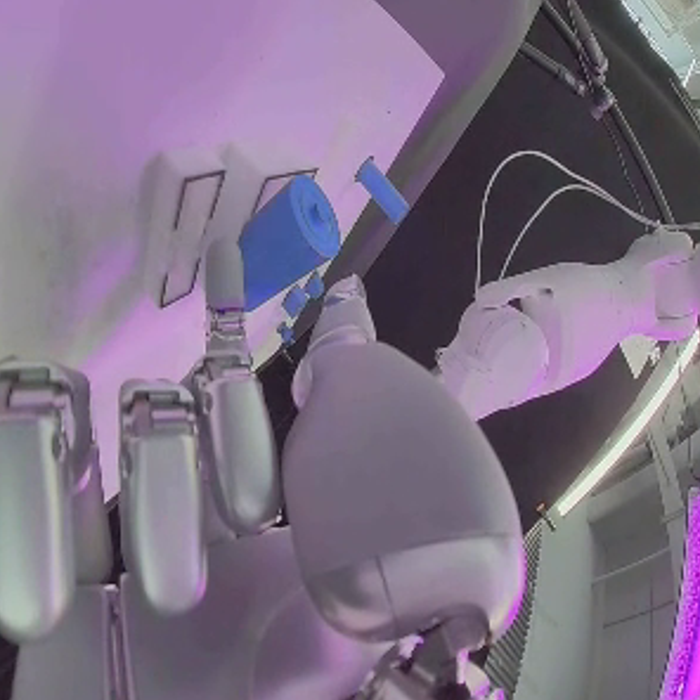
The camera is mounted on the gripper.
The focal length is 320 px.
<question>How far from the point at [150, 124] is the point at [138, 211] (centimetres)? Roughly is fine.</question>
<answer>3</answer>
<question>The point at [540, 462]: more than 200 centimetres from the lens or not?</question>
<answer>No</answer>
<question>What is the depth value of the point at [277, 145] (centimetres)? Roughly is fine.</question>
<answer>13</answer>
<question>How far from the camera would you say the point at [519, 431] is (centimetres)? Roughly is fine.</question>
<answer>107</answer>
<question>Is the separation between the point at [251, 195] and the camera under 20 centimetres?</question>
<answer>Yes</answer>
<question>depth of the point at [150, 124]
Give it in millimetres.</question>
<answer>70</answer>
